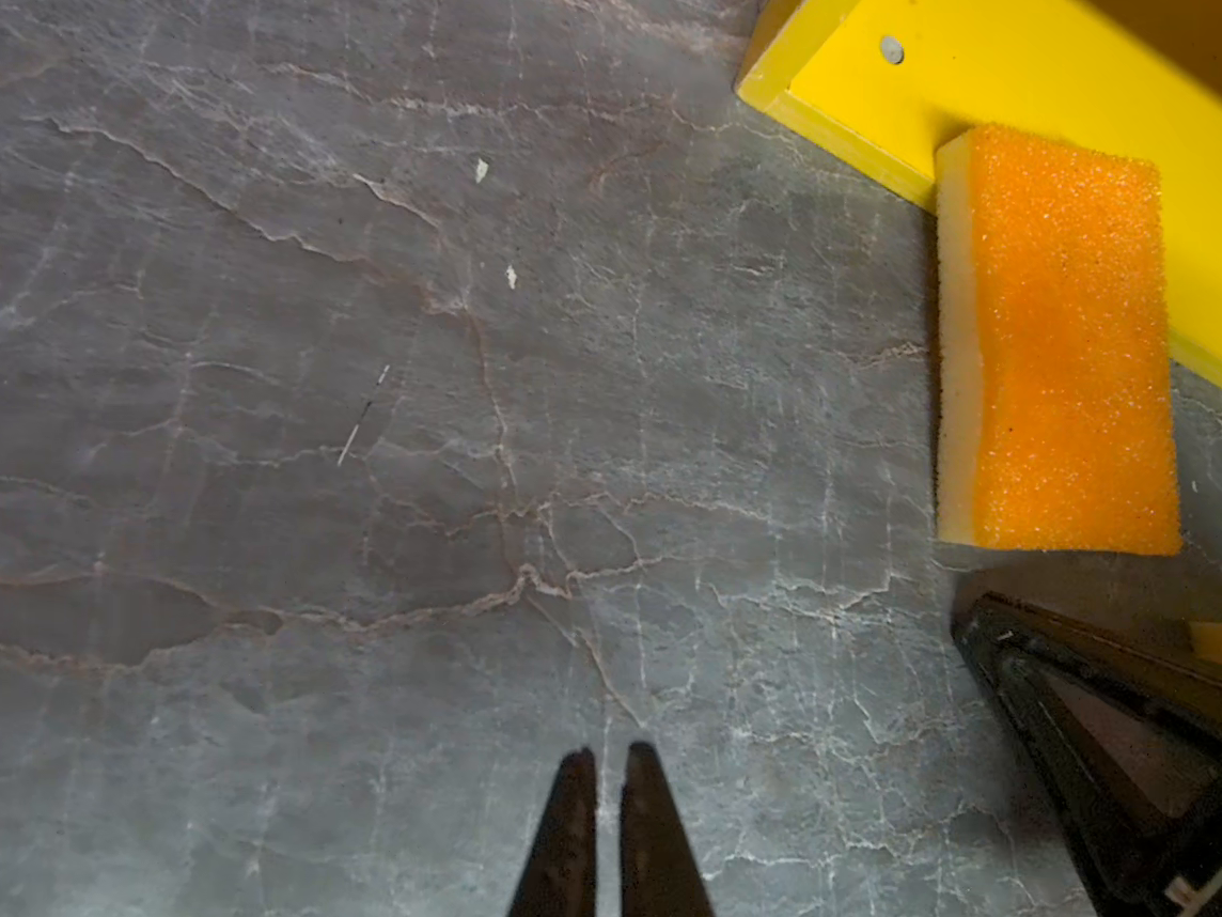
Can u tell how long the shelved orange sponge located at (1055, 383) is
No need to be exact. 11 centimetres end to end.
Does the shelved orange sponge located at (1055, 383) measure less than 10 centimetres from side to side? True or false? True
